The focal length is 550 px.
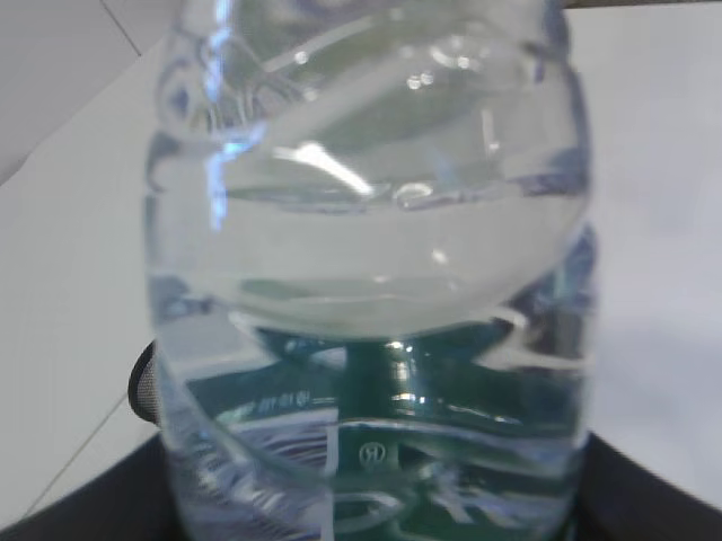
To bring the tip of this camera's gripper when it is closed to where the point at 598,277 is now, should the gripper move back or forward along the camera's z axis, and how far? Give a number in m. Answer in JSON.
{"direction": "forward", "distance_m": 0.320}

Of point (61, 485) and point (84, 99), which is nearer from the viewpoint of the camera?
point (61, 485)

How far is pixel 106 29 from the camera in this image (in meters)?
1.019

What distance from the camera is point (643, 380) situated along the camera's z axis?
0.379 m

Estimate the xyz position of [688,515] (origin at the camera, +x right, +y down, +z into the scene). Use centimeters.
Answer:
(3.8, 3.1, 6.5)

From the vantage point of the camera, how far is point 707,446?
0.341 meters

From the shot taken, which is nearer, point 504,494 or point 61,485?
point 504,494

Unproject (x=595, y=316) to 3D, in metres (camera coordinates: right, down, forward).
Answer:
(0.175, 0.048, 0.419)

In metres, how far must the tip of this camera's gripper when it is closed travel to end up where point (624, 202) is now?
0.429

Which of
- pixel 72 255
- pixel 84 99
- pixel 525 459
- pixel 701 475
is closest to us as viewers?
pixel 525 459

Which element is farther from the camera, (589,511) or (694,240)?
(694,240)

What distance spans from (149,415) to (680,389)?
35.2cm

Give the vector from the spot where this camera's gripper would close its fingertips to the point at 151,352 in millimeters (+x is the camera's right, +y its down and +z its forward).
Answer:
(-157, 42, 289)

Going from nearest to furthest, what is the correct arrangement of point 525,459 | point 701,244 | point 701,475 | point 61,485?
1. point 525,459
2. point 701,475
3. point 701,244
4. point 61,485

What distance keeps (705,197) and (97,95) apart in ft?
3.238

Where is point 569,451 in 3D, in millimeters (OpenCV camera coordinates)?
(31, 30, 83)

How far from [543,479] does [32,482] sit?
54.8cm

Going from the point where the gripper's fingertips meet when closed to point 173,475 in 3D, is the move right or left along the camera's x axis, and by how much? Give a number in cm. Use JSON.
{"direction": "left", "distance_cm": 2.8}

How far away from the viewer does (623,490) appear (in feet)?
0.234

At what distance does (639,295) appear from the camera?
1.376ft

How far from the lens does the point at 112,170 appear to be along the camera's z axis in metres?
0.824

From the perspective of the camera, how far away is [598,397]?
0.382 meters

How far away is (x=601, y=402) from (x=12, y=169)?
0.968 m

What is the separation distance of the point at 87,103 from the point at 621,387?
3.279ft

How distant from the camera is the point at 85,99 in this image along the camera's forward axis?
1.014m

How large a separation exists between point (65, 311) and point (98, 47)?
1.948ft

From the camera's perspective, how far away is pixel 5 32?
2.905ft
